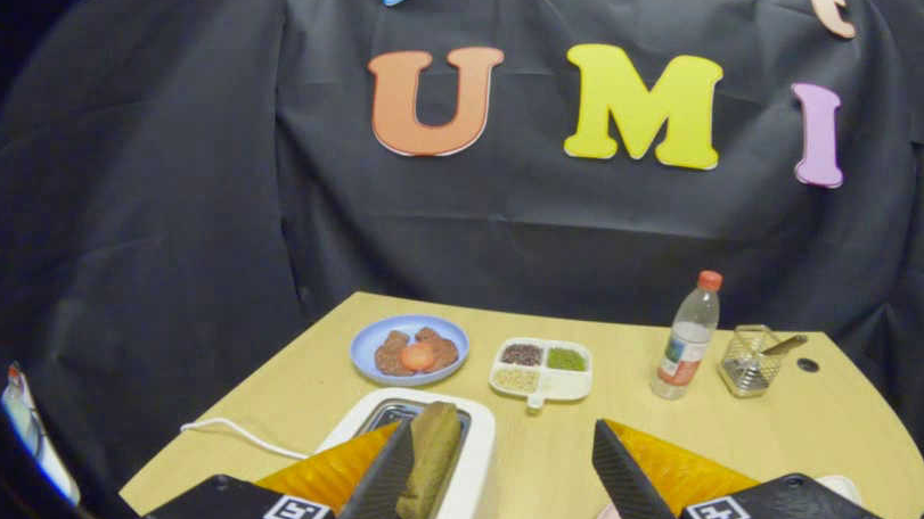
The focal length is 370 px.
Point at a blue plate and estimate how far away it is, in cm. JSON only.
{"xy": [407, 322], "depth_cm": 66.3}
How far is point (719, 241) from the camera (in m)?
0.79
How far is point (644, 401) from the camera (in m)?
0.51
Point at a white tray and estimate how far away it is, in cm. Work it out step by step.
Pixel: (564, 385)
Endpoints: (491, 368), (591, 381)
Size in pixels = sqrt((591 - 491)^2 + (381 - 368)^2) = 101 px
Actual size ≈ 15.9 cm
Distance = focal length * actual size / size in pixels = 370 * 15.9 / 101 = 58.2 cm
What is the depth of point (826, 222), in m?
0.72
